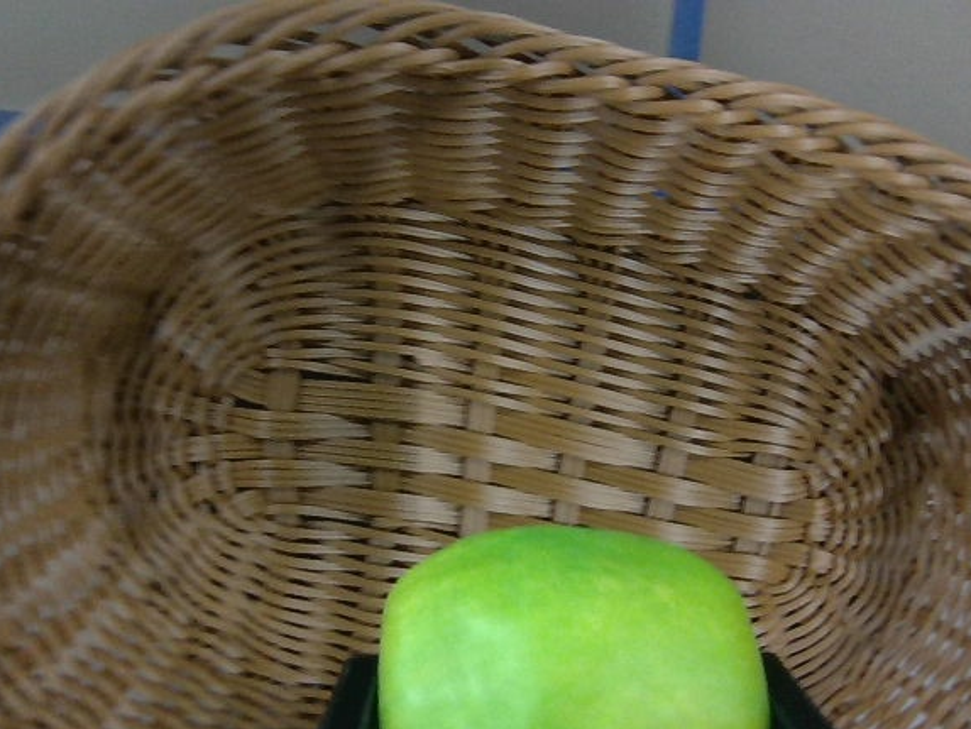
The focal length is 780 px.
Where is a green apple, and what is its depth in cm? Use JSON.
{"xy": [570, 668], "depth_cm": 12.1}
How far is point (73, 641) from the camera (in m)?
0.23
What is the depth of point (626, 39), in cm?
25.0
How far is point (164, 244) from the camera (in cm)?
22.5
